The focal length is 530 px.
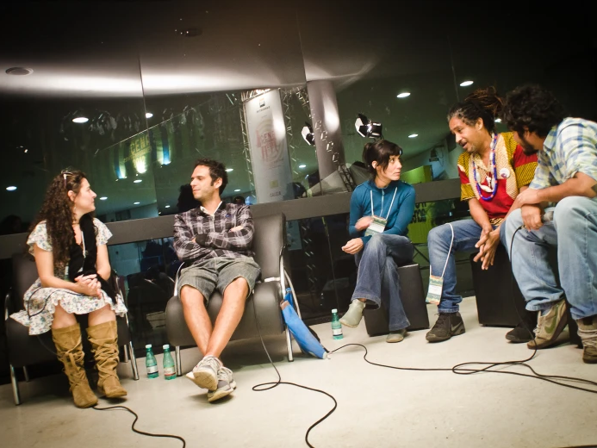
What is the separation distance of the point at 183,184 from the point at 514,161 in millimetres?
2354

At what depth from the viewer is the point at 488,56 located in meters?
4.51

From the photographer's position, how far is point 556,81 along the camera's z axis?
456 cm

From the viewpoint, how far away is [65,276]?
2999mm

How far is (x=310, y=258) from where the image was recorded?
14.1ft

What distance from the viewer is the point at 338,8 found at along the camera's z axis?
14.3ft

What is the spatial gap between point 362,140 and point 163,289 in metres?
1.99

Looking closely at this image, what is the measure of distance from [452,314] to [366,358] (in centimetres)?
63

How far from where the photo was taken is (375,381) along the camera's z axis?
2402mm

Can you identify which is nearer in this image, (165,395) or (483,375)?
(483,375)

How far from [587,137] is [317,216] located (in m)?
2.21

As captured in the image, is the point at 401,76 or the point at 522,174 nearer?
the point at 522,174

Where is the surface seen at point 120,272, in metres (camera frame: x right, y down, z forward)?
(-1.34, 0.37, 3.95)

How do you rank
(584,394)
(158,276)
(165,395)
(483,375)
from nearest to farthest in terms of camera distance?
(584,394)
(483,375)
(165,395)
(158,276)

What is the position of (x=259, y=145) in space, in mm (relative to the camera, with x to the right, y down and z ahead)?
(-311, -632, 4213)

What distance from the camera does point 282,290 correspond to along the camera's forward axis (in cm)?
306

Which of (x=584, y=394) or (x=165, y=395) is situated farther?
(x=165, y=395)

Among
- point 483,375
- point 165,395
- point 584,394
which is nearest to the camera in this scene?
point 584,394

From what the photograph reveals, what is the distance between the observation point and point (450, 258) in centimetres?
315

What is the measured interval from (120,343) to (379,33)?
318 centimetres

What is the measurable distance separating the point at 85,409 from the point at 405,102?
10.8 ft

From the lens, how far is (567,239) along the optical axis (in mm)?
2186

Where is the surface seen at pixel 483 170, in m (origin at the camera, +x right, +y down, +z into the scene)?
(1.10, -0.32, 3.13)
